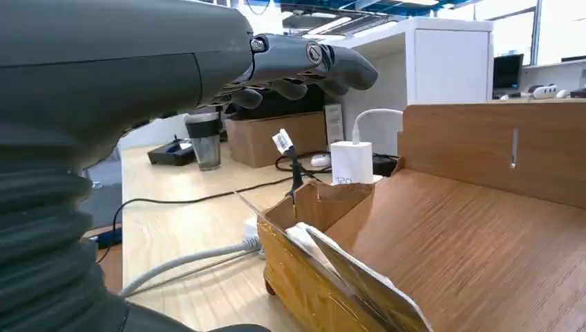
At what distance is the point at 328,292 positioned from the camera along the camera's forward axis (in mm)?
146

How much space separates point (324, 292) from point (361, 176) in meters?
0.24

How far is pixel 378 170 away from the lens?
536mm

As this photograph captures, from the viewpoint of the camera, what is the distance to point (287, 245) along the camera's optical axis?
181 millimetres

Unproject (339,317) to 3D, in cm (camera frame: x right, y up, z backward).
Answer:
(2.0, -7.1, -14.0)

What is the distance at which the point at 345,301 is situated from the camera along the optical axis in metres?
0.13

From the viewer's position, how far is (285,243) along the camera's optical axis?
0.18 m

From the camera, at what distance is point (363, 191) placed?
0.869 feet

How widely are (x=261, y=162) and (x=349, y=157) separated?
1.334ft

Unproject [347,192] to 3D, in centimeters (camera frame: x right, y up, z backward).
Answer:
(4.3, -2.2, -25.9)

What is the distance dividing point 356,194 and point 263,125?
1.682 feet

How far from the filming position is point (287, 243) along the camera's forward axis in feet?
0.59

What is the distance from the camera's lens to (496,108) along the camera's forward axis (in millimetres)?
197

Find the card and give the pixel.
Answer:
[360, 279]

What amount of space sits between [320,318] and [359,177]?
0.23 meters
